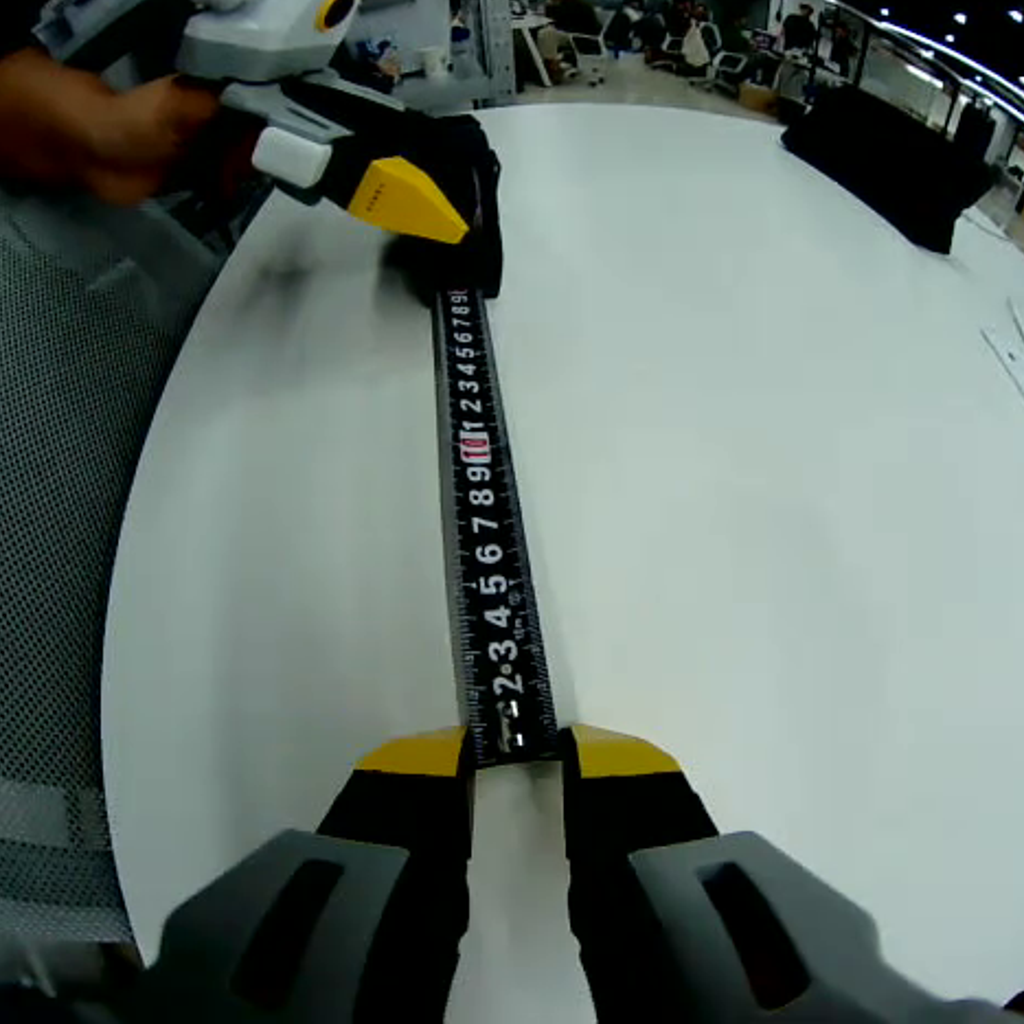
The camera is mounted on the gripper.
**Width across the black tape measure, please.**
Roughly 2.3 cm.

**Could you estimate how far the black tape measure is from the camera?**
12.1 cm, roughly.

